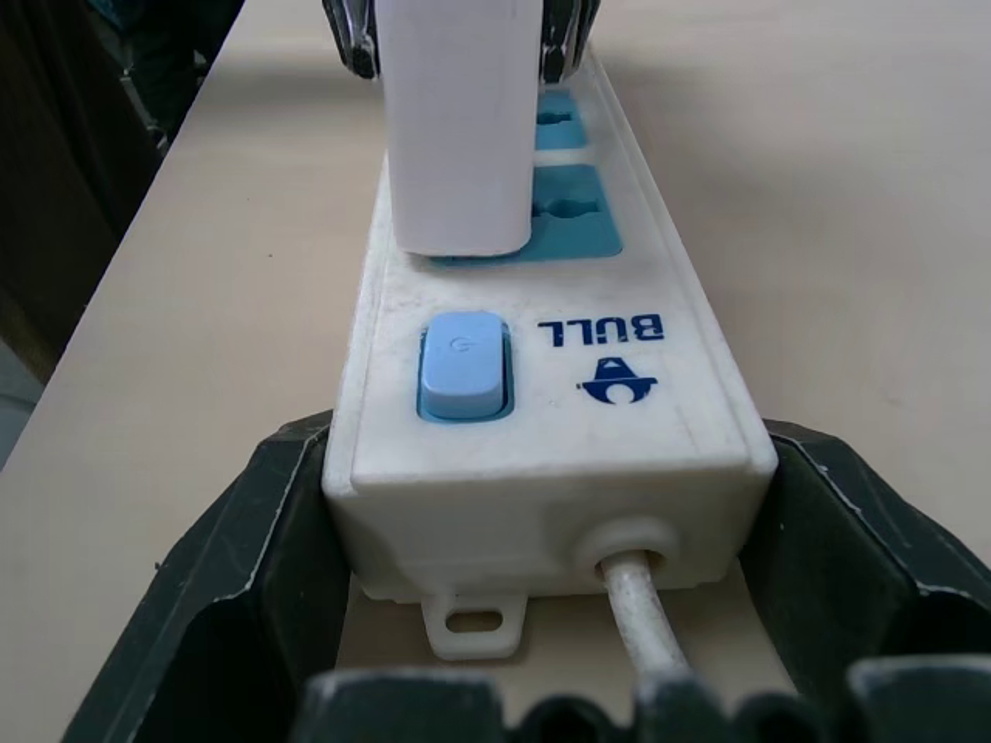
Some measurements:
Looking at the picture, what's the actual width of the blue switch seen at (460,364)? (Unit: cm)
1.1
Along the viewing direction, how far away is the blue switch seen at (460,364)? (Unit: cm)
7.9
